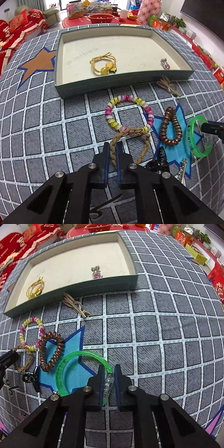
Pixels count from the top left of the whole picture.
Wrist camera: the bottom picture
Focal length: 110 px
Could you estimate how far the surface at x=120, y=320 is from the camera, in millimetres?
Somewhere near 148 millimetres.
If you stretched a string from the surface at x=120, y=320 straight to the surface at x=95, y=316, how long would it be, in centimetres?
Close to 3.7 centimetres.
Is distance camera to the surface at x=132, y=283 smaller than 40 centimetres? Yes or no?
yes
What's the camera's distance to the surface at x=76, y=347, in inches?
Approximately 5.6 inches.
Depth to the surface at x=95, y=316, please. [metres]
0.152 metres, roughly.
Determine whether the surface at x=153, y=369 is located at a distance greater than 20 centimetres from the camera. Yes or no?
no
